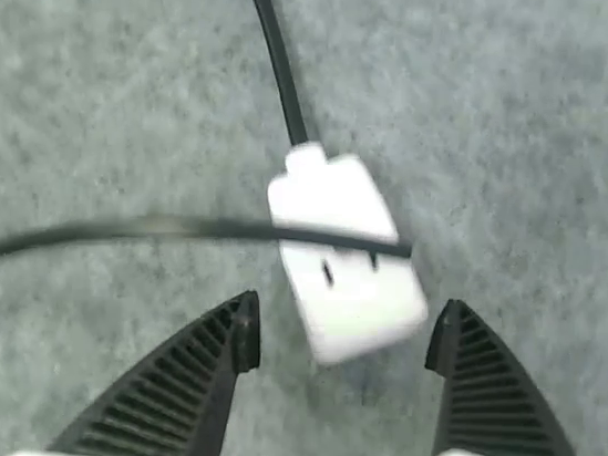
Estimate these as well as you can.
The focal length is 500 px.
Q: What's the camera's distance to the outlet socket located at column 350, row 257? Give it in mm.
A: 128 millimetres
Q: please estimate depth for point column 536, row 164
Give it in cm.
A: 16.2 centimetres
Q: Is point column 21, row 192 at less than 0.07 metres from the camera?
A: No
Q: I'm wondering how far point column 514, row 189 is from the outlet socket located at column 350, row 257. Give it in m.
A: 0.066 metres
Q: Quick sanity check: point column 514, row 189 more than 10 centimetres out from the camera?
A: Yes
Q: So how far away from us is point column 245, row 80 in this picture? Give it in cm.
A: 15.7 centimetres
